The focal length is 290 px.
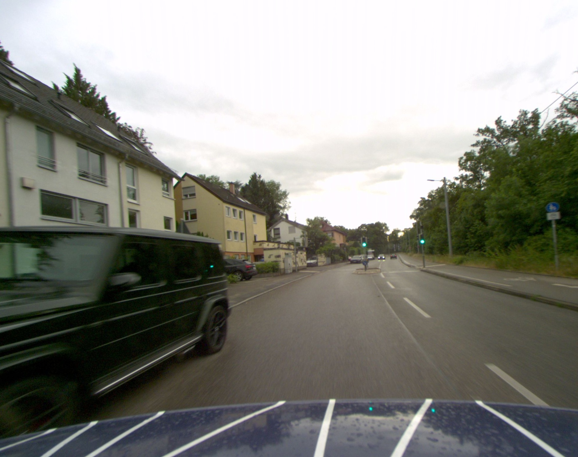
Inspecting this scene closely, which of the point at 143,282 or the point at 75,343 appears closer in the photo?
the point at 75,343

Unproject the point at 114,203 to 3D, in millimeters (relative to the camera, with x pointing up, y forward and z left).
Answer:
(1293, 18127, 9537)

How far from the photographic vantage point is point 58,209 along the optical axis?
18927 mm

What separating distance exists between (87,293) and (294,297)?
30.3 feet

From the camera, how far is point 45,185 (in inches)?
579

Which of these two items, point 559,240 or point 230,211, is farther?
point 230,211

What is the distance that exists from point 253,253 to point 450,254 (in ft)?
77.8

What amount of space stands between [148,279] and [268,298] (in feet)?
27.4

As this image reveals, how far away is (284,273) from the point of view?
2648cm

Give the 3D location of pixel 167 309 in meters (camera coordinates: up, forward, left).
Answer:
(-1.04, 3.80, 1.48)

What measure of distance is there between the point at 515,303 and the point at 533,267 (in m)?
6.99

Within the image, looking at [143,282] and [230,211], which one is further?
[230,211]

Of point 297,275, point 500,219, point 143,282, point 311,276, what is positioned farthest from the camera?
point 297,275

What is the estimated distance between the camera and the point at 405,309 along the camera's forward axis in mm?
7770

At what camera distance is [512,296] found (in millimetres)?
7914

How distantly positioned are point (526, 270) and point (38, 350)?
56.1ft

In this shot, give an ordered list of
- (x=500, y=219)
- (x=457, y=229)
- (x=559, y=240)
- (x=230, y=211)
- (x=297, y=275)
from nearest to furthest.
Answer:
(x=559, y=240), (x=500, y=219), (x=297, y=275), (x=457, y=229), (x=230, y=211)

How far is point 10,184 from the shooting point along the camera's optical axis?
13.4 metres

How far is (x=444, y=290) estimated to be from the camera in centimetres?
1066

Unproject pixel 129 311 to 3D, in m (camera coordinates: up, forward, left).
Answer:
(-0.87, 3.19, 1.60)

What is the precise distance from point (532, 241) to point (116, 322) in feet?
61.7

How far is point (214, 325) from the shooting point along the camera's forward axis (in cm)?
480

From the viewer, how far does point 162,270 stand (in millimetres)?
3880
